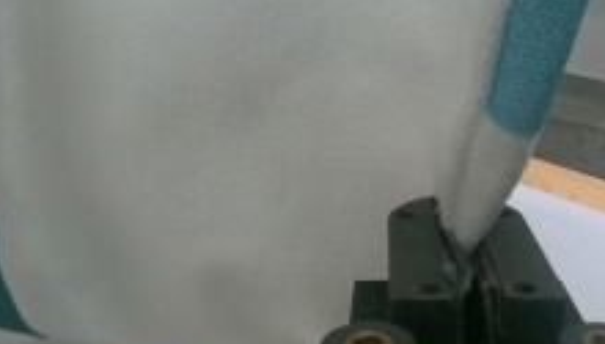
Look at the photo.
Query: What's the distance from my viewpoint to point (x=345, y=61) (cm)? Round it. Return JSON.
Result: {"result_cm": 11}
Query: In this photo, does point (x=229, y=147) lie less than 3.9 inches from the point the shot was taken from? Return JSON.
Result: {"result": false}
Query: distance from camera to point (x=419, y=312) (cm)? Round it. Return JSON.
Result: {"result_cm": 8}
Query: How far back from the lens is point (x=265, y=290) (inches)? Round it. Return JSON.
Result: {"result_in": 6}
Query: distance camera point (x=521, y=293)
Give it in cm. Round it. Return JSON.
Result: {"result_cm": 8}
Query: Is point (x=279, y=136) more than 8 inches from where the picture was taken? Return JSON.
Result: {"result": false}
